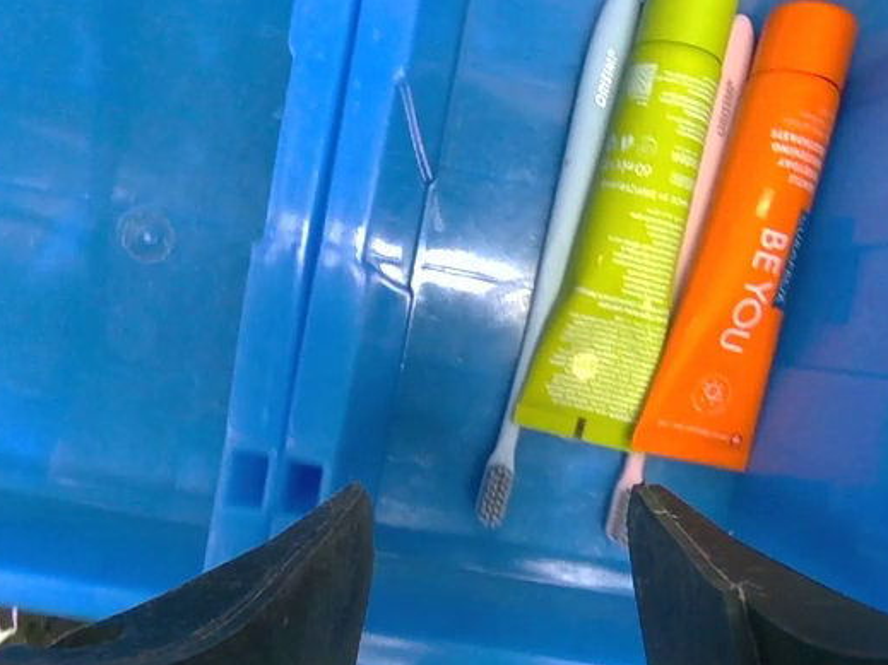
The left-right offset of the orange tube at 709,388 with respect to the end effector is 0.08 m to the right.
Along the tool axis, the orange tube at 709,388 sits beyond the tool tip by 0.08 m.
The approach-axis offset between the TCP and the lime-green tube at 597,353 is 0.09 m.
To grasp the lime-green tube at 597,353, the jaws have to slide right.
